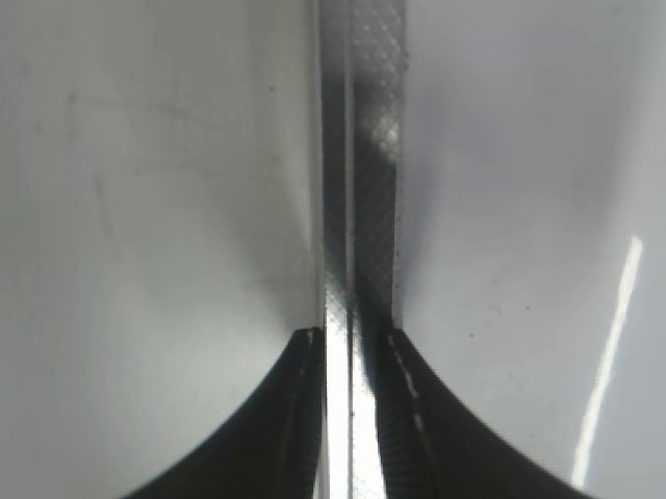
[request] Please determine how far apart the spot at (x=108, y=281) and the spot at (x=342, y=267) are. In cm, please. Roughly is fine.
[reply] Close to 5 centimeters.
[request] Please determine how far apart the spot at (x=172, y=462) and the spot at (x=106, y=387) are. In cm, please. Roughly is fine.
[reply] Close to 3 centimeters.
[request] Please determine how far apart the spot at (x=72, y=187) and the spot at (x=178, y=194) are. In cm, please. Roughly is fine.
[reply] Close to 2 centimeters.
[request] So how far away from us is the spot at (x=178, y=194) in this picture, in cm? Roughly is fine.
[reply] That's 11 centimeters.
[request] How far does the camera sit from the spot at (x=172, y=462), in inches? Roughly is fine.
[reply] The camera is 5 inches from the spot at (x=172, y=462).
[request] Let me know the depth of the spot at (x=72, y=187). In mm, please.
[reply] That's 107 millimeters.
